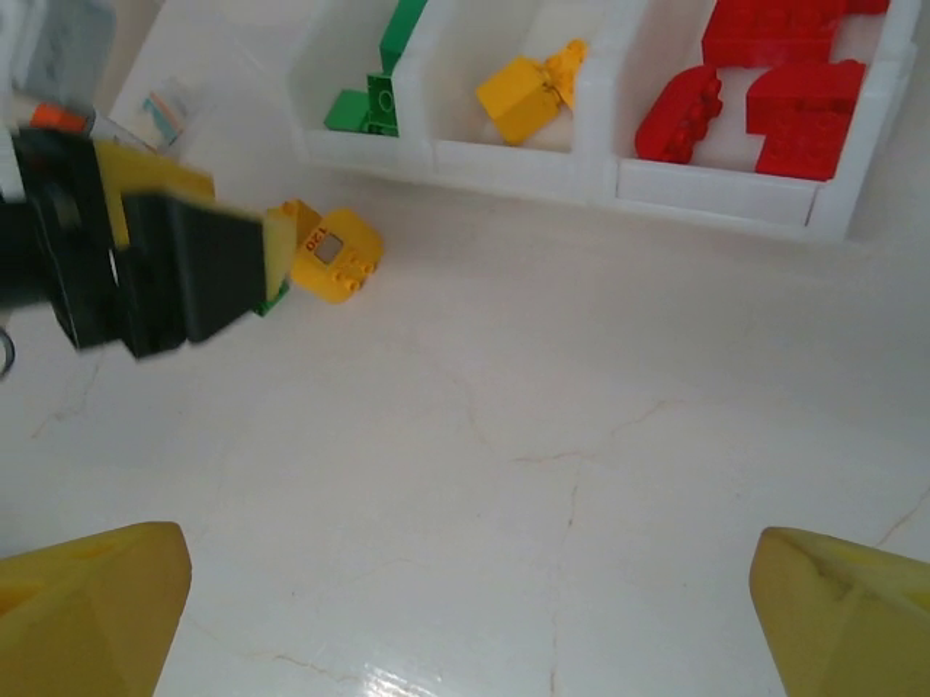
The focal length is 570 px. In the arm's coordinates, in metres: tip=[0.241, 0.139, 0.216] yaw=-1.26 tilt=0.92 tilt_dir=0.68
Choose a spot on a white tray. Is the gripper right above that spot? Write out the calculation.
White tray: pixel (583, 160)
Going straight down, the gripper lands at: (654, 565)
Offset right in the image: about -0.006 m
Offset up in the image: about 0.196 m
Image right, in the arm's axes = (cos(yaw), sin(yaw)) = (cos(-1.26), sin(-1.26)) = (0.306, -0.952)
Image up, in the arm's axes = (-sin(yaw), cos(yaw)) = (0.952, 0.306)
Move = offset right * image right + offset up * image up = -0.006 * (0.306, -0.952) + 0.196 * (0.952, 0.306) = (0.185, 0.066) m
Target = tip + move = (0.241, 0.139) + (0.185, 0.066) = (0.426, 0.205) m
Distance to move = sqrt(0.185^2 + 0.066^2) = 0.196 m
Lined up (within 0.02 m)? 0.196 >= 0.02, so no
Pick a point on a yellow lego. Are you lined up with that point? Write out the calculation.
Yellow lego: pixel (520, 100)
Going straight down, the gripper lands at: (654, 565)
Offset right in the image: about -0.044 m
Offset up in the image: about 0.267 m
Image right, in the arm's axes = (cos(yaw), sin(yaw)) = (cos(-1.26), sin(-1.26)) = (0.306, -0.952)
Image up, in the arm's axes = (-sin(yaw), cos(yaw)) = (0.952, 0.306)
Move = offset right * image right + offset up * image up = -0.044 * (0.306, -0.952) + 0.267 * (0.952, 0.306) = (0.241, 0.124) m
Target = tip + move = (0.241, 0.139) + (0.241, 0.124) = (0.482, 0.263) m
Distance to move = sqrt(0.241^2 + 0.124^2) = 0.271 m
Lined up (within 0.02 m)? 0.271 >= 0.02, so no
